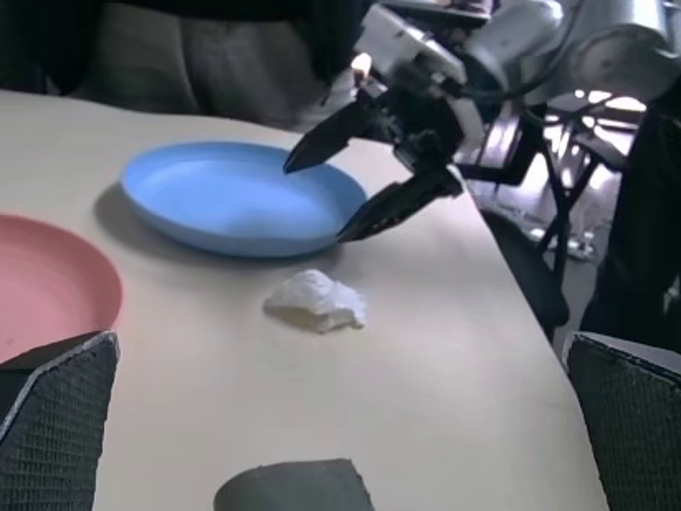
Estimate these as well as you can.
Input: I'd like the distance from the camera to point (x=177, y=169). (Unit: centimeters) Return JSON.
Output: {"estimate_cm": 54.9}
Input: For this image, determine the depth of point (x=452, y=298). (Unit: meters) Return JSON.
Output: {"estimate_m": 0.455}
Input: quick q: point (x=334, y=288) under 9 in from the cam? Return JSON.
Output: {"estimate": false}
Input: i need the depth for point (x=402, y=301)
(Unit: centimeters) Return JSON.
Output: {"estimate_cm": 43.8}
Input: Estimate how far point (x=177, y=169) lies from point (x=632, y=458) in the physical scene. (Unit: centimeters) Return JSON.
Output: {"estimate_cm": 50.7}
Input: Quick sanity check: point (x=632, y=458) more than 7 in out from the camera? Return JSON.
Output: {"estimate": false}
